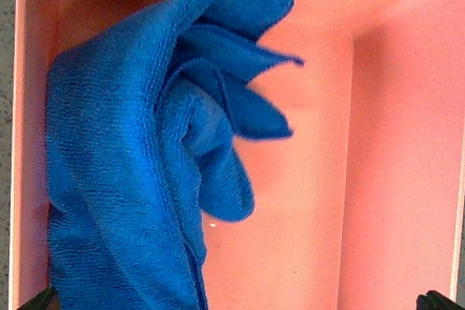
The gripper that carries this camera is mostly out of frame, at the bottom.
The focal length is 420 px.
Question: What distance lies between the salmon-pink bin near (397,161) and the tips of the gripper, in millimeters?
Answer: 236 mm.

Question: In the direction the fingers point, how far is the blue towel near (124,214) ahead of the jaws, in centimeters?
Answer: 11.5 cm.

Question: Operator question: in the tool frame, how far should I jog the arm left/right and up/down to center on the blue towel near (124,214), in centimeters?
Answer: 4.7 cm left, 4.5 cm down.

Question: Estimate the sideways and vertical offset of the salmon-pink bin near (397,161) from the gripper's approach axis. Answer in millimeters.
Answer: 130 mm right, 47 mm down.

